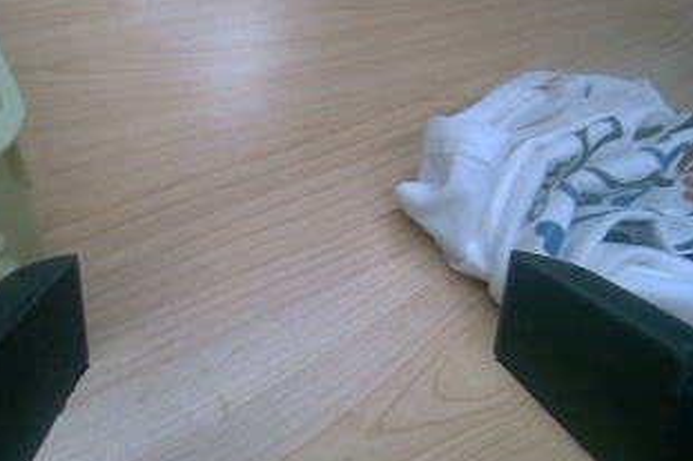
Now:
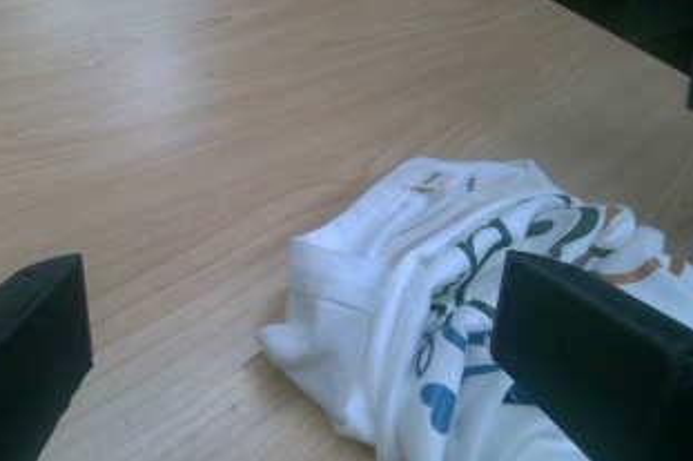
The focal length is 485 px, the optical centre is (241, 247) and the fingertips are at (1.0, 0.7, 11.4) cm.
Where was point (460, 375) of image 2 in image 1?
[569, 219]
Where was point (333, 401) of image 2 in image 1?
[455, 240]
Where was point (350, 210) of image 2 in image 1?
[478, 105]
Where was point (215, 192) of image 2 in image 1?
[352, 95]
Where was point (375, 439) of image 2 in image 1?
[489, 272]
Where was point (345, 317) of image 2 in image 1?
[475, 169]
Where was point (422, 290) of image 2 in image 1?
[538, 164]
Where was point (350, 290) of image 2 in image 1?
[482, 149]
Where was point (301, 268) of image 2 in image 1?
[438, 135]
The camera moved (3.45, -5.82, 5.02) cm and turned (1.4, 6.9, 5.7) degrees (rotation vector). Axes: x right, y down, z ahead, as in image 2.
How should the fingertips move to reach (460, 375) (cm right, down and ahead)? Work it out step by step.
Match in image 1: (569, 219)
Lens distortion: small
Corrected for the turn = (569, 219) rotated by (-1.4, -6.9, -5.7) degrees = (486, 205)
Disparity in y = 205 - 375 = -170 px
Pixels from centre = 205 - 247 = -42 px
Depth = (focal length * move down - pixels from centre * move ahead) / disparity = (485 * (-5.82) - (-42) * 5.02) / (-170) = (-2822.7 - (-210.84)) / (-170) = -2611.86 / (-170) = 15.4 cm
Right of the camera = (x - centre x) * depth / focal length = (460 - 241) * 15.4 / 485 = 7.0 cm
Down from the camera = (y - centre y) * depth / focal length = (375 - 247) * 15.4 / 485 = 4.1 cm
Offset = (right, down, depth) - fingertips = (7.0, 4.1, 15.4) - (1.0, 0.7, 11.4) = (6.0, 3.4, 4.0) cm
Would the fingertips close on that exact spot? no
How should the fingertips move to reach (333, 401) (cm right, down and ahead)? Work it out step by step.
Match in image 1: (455, 240)
Lens distortion: small
Corrected for the turn = (455, 240) rotated by (-1.4, -6.9, -5.7) degrees = (387, 234)
Disparity in y = 234 - 401 = -167 px
Pixels from centre = 234 - 247 = -13 px
Depth = (focal length * move down - pixels from centre * move ahead) / disparity = (485 * (-5.82) - (-13) * 5.02) / (-167) = (-2822.7 - (-65.26)) / (-167) = -2757.44 / (-167) = 16.5 cm
Right of the camera = (x - centre x) * depth / focal length = (333 - 241) * 16.5 / 485 = 3.1 cm
Down from the camera = (y - centre y) * depth / focal length = (401 - 247) * 16.5 / 485 = 5.2 cm
Offset = (right, down, depth) - fingertips = (3.1, 5.2, 16.5) - (1.0, 0.7, 11.4) = (2.1, 4.5, 5.1) cm
Would the fingertips close on that exact spot? no
